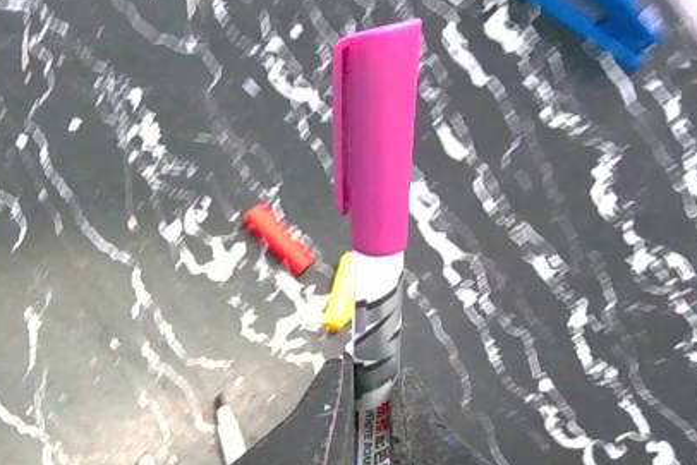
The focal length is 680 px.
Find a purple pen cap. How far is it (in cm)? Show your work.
Position in the image: (376, 60)
Endpoints: (363, 252), (378, 28)
Size in the image = √((378 - 363)² + (252 - 28)²) = 225 px
Physical size ≈ 4.0 cm
Depth = focal length × physical size / size in the image = 680 × 4.0 / 225 = 12.1 cm
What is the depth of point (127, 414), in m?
0.30
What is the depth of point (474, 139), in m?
0.45
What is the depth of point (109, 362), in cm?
30.1
